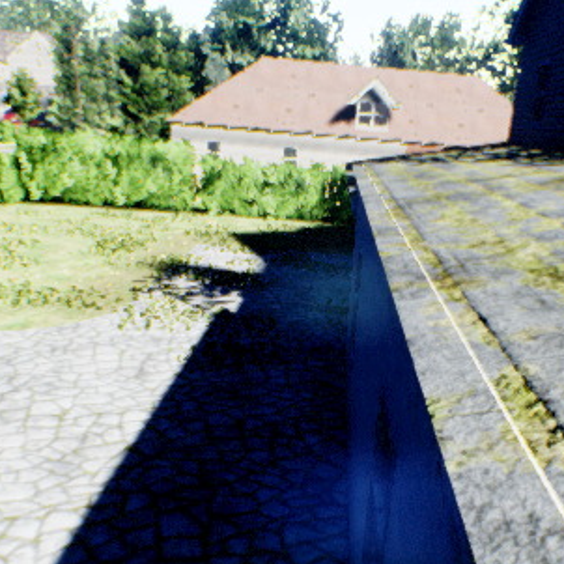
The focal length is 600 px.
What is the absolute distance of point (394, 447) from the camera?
115 inches

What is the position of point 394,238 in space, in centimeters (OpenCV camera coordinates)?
(67, -23, 349)

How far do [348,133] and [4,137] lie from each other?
117ft

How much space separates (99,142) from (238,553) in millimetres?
23460

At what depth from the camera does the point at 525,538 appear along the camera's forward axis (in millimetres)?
850

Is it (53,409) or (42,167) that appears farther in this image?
(42,167)

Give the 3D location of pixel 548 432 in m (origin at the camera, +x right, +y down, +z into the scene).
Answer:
(0.55, 0.31, 1.15)

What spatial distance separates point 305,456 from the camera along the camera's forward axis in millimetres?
7662

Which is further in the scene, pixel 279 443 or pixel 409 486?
pixel 279 443

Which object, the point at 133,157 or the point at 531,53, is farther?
the point at 133,157

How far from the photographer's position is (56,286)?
1520 cm

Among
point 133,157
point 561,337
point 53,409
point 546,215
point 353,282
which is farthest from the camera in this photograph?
point 133,157

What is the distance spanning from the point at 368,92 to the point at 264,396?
3376 cm

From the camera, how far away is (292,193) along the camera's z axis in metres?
27.1

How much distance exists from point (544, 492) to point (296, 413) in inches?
320

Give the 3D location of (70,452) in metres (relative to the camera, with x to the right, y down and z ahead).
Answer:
(-2.65, 2.20, 7.64)

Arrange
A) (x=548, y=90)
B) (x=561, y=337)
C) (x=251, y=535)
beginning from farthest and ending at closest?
(x=548, y=90)
(x=251, y=535)
(x=561, y=337)

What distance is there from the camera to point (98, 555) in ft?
18.8

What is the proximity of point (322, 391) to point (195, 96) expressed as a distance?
47008 millimetres

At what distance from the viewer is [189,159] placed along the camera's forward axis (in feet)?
88.7

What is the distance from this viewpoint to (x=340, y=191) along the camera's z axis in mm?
27431

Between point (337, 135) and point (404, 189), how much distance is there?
35359 millimetres

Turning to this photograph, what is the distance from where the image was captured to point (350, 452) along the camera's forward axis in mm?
7084
